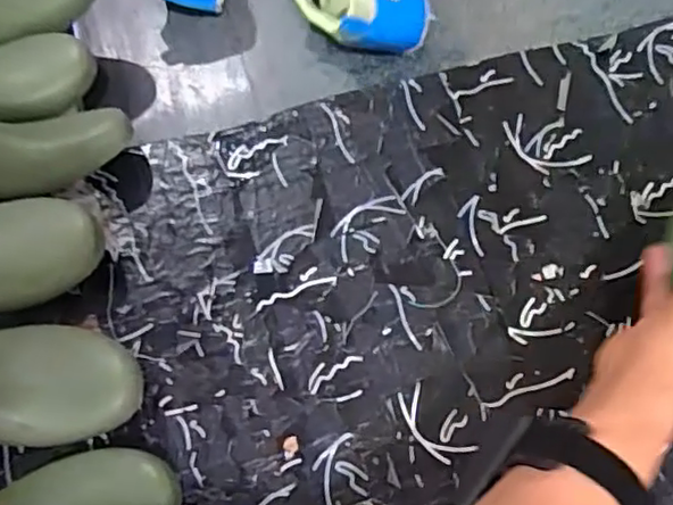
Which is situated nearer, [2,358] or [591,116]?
[2,358]

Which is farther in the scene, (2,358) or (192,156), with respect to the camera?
(192,156)

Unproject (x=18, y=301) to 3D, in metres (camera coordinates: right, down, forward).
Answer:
(-0.220, 0.036, 0.492)

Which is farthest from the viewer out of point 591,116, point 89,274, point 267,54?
point 267,54

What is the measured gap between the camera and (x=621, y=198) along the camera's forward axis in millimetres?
520

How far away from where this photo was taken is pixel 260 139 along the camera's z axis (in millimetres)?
565

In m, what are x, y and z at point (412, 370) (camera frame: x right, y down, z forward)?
(0.053, 0.083, 0.474)

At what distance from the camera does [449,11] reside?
0.671 meters

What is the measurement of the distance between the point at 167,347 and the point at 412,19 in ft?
1.107

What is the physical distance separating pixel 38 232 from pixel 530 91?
15.24 inches

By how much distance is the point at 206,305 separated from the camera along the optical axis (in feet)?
1.654

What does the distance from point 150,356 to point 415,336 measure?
187mm

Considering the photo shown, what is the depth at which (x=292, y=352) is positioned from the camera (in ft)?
1.589

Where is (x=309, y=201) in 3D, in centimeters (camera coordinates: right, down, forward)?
(-1.9, -3.6, 53.5)

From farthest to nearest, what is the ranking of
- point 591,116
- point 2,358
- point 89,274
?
point 591,116
point 89,274
point 2,358

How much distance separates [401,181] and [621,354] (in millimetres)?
223

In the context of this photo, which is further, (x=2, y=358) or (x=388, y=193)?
(x=388, y=193)

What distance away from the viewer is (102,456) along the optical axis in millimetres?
439

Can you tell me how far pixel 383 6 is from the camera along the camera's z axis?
598mm

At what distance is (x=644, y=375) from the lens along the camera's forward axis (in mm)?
351

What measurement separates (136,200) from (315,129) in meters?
0.149

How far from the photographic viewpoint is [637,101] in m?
0.561

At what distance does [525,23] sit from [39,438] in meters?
0.544
